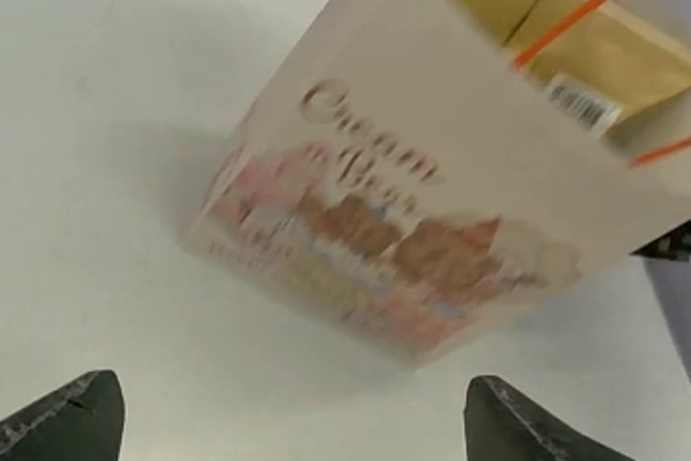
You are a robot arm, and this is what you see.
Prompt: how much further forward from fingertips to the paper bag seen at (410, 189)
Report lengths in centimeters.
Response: It's 22.9 cm.

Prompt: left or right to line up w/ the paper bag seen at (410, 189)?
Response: Right, judging by the image.

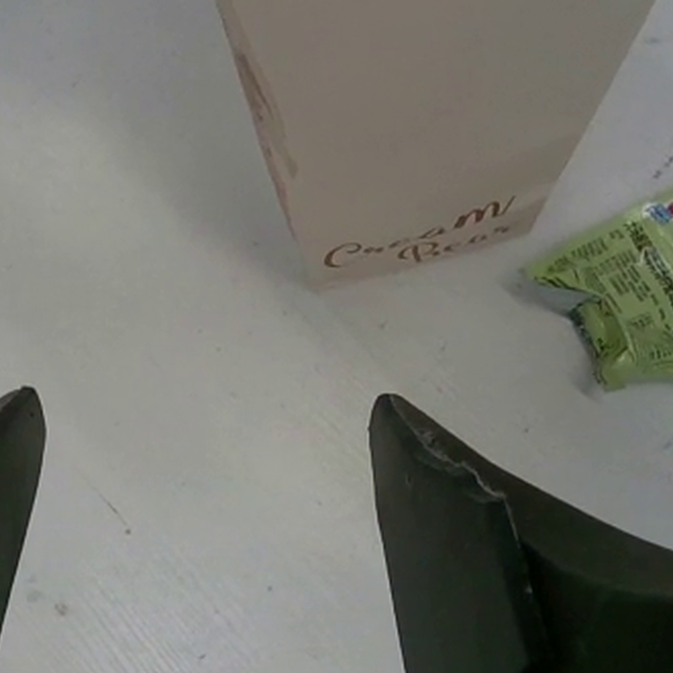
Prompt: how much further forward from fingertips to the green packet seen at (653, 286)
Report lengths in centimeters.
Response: It's 16.9 cm.

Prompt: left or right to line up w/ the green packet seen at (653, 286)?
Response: Right, judging by the image.

